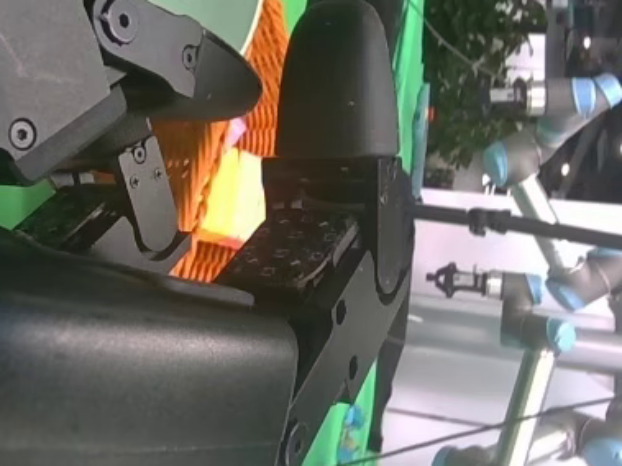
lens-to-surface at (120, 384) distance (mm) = 79
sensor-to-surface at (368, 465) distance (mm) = 1317
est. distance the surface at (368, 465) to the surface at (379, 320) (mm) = 1251
